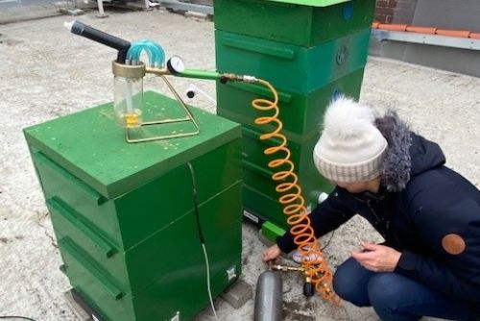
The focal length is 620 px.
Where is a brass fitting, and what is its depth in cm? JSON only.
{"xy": [128, 70], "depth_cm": 193.9}
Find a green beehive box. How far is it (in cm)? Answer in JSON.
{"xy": [292, 60], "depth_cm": 229.6}
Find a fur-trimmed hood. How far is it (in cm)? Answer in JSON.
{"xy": [405, 153], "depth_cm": 188.2}
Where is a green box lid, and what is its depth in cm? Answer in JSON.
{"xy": [120, 157], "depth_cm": 191.1}
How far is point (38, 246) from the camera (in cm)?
275.4
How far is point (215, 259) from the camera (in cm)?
229.5
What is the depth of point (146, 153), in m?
1.933
